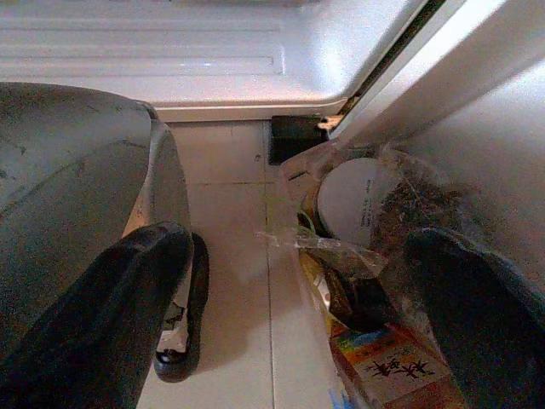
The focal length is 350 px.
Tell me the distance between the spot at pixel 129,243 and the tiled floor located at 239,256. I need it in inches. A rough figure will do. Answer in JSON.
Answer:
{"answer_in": 19}
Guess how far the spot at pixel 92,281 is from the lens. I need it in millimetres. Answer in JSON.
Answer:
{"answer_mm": 67}
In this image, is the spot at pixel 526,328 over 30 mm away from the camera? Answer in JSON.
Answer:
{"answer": true}
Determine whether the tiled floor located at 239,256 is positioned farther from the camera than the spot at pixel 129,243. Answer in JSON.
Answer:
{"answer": true}
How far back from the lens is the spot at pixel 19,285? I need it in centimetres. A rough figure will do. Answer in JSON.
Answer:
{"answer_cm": 8}
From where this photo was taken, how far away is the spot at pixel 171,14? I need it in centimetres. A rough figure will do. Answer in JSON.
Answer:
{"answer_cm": 38}
